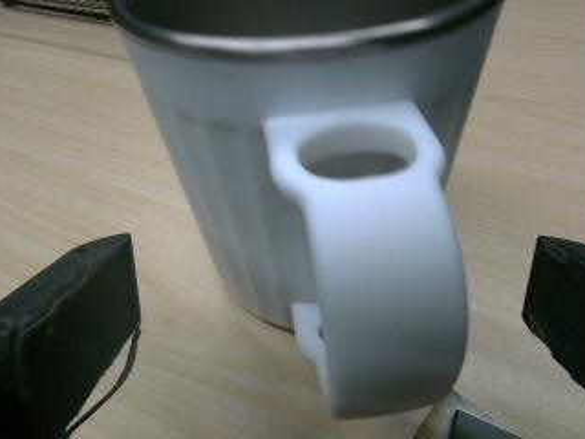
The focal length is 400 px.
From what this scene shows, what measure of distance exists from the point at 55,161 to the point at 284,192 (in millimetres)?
207

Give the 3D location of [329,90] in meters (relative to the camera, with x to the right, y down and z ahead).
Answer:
(0.006, -0.022, 0.067)

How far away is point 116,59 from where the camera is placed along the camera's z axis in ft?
1.007

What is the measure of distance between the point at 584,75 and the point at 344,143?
0.253 m

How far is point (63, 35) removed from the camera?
35.0 cm

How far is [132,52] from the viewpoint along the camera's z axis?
0.256ft

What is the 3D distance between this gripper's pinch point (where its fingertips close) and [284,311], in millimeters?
29

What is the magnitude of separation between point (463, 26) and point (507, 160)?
0.150m

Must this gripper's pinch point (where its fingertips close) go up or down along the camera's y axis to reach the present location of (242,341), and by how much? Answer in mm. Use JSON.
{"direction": "down", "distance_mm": 36}

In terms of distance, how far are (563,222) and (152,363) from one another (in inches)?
6.73

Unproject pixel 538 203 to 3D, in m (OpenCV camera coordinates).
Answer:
(0.108, -0.007, 0.173)

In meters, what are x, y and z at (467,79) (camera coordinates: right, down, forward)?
(0.034, -0.027, 0.077)

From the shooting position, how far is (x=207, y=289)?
15.5cm

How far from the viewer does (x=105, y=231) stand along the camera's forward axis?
0.180 m

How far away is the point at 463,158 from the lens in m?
0.197

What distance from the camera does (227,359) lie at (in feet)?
0.442

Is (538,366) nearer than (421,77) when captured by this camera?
No

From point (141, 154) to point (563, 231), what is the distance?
0.206 meters

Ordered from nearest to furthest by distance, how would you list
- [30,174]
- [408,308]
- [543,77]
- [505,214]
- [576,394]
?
[408,308] < [576,394] < [505,214] < [30,174] < [543,77]

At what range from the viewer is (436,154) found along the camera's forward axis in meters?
0.060

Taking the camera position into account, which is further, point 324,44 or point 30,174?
point 30,174

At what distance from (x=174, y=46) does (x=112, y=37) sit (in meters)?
0.328

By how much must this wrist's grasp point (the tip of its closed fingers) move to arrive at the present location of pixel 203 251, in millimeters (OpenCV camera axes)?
(-46, 7, 55)

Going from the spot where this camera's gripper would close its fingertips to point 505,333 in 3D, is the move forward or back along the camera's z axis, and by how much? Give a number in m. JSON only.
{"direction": "forward", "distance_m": 0.022}

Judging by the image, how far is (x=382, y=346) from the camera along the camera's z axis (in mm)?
54

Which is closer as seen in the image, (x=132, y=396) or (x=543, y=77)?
(x=132, y=396)

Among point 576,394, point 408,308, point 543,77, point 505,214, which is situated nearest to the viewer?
point 408,308
